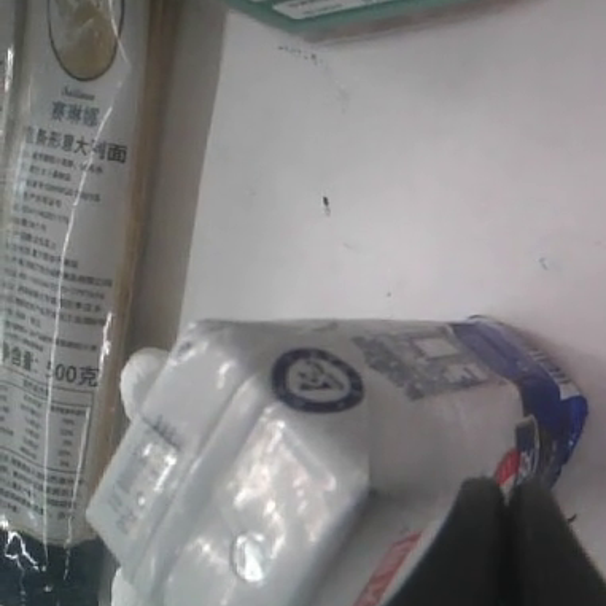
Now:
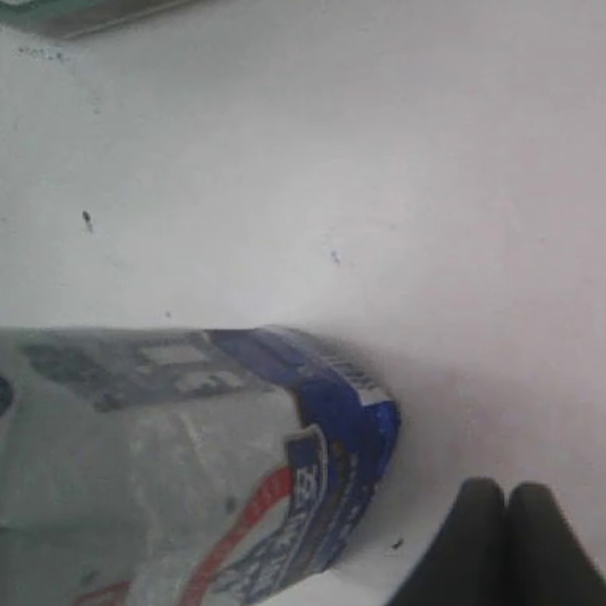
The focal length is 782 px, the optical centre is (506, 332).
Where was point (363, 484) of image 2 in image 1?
[556, 466]
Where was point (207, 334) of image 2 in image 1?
[450, 328]
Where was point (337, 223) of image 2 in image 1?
[549, 233]
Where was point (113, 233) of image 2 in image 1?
[347, 218]
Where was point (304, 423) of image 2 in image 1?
[525, 413]
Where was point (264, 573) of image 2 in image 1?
hidden
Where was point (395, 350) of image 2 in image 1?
[588, 352]
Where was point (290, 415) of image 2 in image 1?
[517, 406]
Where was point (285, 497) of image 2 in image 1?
[512, 475]
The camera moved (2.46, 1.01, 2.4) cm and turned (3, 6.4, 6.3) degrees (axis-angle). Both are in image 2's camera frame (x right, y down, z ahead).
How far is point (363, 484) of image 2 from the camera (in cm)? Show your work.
In image 1: (556, 466)
Lens distortion: small
Corrected for the turn = (556, 466) rotated by (-3, -6.4, -6.3) degrees = (486, 507)
Shift in x = 486 - 363 = 123 px
Pixels from centre = 486 - 506 = -20 px
Depth = (focal length * move right - pixels from centre * move ahead) / shift = (782 * 2.46 - (-20) * 2.4) / 123 = (1923.72 - (-48)) / 123 = 1971.72 / 123 = 16.0 cm
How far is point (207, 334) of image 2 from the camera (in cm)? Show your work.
In image 1: (450, 328)
Lens distortion: small
Corrected for the turn = (450, 328) rotated by (-3, -6.4, -6.3) degrees = (363, 380)
Shift in x = 363 - 207 = 156 px
Pixels from centre = 363 - 506 = -143 px
Depth = (focal length * move right - pixels from centre * move ahead) / shift = (782 * 2.46 - (-143) * 2.4) / 156 = (1923.72 - (-343.2)) / 156 = 2266.92 / 156 = 14.5 cm
